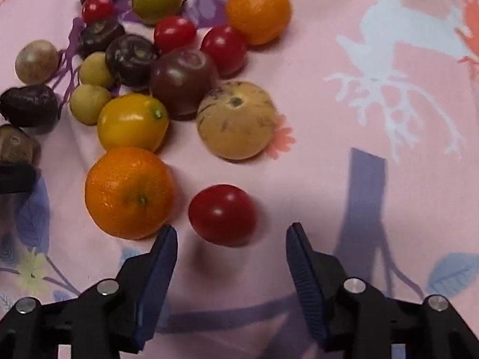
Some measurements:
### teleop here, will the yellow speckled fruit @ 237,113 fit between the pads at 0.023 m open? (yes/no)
no

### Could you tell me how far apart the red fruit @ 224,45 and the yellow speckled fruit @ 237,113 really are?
0.058 m

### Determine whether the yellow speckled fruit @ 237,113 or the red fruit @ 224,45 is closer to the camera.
the yellow speckled fruit

